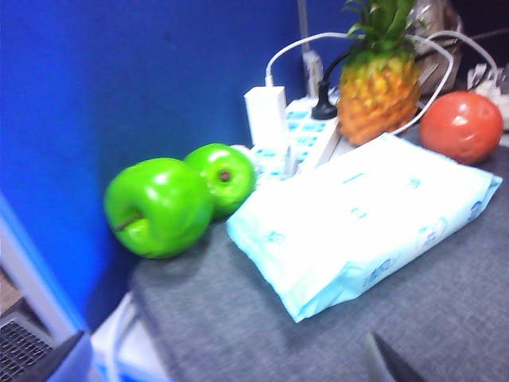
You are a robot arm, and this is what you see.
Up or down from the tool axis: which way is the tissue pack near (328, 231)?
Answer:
Down.
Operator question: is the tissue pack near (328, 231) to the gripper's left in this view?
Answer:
no
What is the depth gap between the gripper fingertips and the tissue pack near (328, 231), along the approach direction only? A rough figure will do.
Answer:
Approximately 0.15 m.
